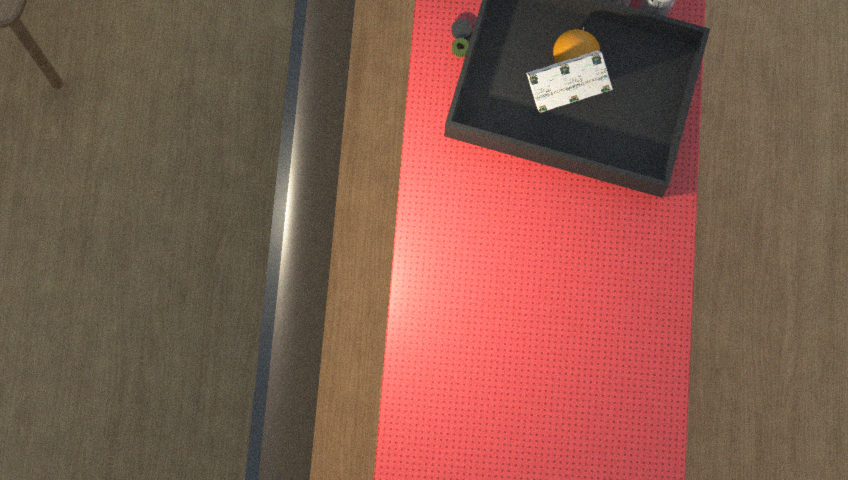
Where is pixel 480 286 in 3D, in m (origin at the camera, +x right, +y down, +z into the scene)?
(0.098, 0.081, 2.721)

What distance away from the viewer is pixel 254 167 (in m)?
3.62

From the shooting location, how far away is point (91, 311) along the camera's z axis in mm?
3548

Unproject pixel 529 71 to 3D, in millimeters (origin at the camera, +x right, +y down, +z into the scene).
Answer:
(189, -303, 2805)

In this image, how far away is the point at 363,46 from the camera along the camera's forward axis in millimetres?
3692

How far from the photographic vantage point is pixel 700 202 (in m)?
3.61

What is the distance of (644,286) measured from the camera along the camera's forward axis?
272.3 centimetres

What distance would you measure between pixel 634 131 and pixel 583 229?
0.663ft

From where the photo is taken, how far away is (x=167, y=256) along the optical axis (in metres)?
3.58

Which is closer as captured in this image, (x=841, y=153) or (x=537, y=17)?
(x=537, y=17)

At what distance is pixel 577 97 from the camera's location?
2.68 meters

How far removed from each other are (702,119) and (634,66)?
89.3 cm

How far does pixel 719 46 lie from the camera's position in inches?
145.60

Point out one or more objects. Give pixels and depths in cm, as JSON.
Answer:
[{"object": "box", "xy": [569, 81], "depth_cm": 267.1}, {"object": "gear", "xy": [460, 43], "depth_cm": 280.7}]

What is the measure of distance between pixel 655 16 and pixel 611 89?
0.592 ft

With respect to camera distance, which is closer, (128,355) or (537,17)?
(537,17)

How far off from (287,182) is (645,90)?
0.71 m

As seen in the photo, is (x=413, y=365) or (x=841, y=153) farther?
(x=841, y=153)
